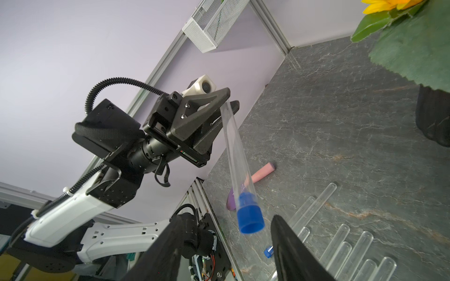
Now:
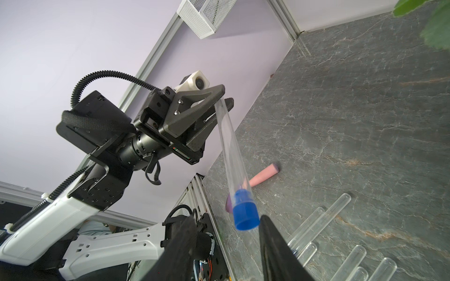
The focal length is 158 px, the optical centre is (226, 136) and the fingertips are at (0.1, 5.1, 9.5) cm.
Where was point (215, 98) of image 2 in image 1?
[220, 101]
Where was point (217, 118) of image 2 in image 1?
[223, 121]
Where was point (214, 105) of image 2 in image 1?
[219, 108]
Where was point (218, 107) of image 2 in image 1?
[223, 110]
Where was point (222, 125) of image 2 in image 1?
[227, 128]
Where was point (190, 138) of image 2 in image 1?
[197, 141]
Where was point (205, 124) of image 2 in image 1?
[211, 127]
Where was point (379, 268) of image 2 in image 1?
[359, 241]
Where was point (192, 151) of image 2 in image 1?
[199, 154]
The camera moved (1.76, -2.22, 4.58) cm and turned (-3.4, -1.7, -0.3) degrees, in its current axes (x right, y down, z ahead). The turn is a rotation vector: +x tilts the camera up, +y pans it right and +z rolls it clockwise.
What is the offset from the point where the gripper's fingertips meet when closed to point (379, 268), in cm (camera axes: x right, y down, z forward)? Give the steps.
In image 1: (359, 241)
Lens distortion: small
With the camera's turn undone = (359, 241) rotated by (3.4, 1.7, 0.3) degrees = (362, 231)
Shift in y = 231 - 268 = -37 px
Pixels from centre = 231 - 136 = 95 px
Depth = (focal length × move down - pixels from centre × move ahead) / shift = (158 × (-2.22) - 95 × 4.58) / (-37) = (-350.76 - 435.1) / (-37) = -785.86 / (-37) = 21.2 cm
Right of the camera ≈ 20.6 cm
Down from the camera ≈ 16.6 cm
From the fingertips = (right, down, depth) - fingertips = (20.6, 16.6, 21.2) - (0.1, 5.1, 9.5) = (20.5, 11.5, 11.7) cm
If I closed now, would that point be between the fingertips? no
